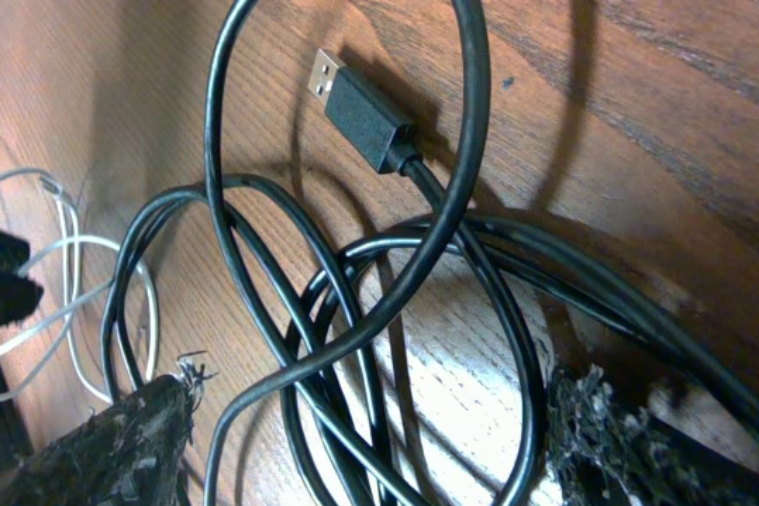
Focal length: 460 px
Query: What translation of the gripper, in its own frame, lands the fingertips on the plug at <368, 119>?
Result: right by 0.003 m; up by 0.054 m; forward by 0.045 m
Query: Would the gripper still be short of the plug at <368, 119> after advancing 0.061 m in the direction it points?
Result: nope
